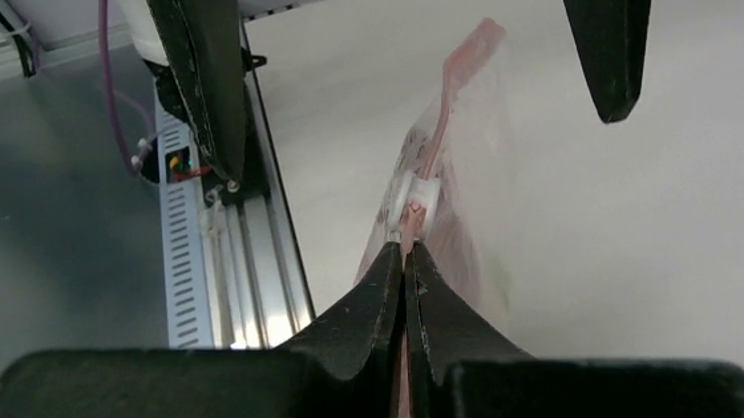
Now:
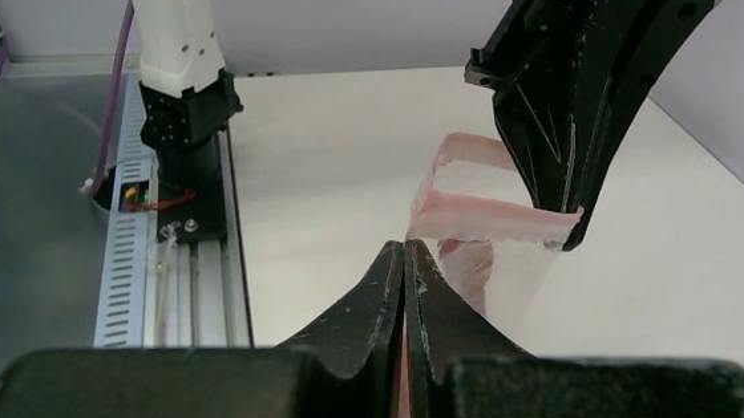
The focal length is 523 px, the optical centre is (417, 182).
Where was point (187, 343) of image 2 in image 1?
[249, 301]
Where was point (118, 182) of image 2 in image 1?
[162, 153]
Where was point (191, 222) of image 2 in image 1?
[232, 183]
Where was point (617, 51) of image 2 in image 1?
moved
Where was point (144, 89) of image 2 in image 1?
[146, 62]
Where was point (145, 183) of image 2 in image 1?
[186, 150]
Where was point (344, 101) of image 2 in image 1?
[367, 21]
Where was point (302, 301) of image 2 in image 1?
[350, 244]
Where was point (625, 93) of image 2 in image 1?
moved
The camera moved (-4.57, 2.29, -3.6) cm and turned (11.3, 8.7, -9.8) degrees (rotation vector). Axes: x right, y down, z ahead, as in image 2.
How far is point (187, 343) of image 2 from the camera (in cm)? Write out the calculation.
Same point in image 1: (249, 301)
Lens distortion: small
With the camera's turn undone = (249, 301) rotated by (-11.3, -8.7, 9.8) degrees = (111, 386)
Disparity in x = 111 - 187 = -76 px
Pixels from centre = 111 - 417 = -306 px
Depth = (focal length * move right - pixels from centre * move ahead) / disparity = (523 * (-4.57) - (-306) * (-3.6)) / (-76) = (-2390.11 - 1101.6) / (-76) = -3491.71 / (-76) = 45.9 cm
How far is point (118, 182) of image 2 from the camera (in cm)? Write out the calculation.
Same point in image 1: (162, 153)
Lens distortion: small
With the camera's turn undone = (162, 153) rotated by (-11.3, -8.7, 9.8) degrees = (56, 204)
Disparity in x = 56 - 118 = -62 px
Pixels from centre = 56 - 417 = -361 px
Depth = (focal length * move right - pixels from centre * move ahead) / disparity = (523 * (-4.57) - (-361) * (-3.6)) / (-62) = (-2390.11 - 1299.6) / (-62) = -3689.71 / (-62) = 59.5 cm
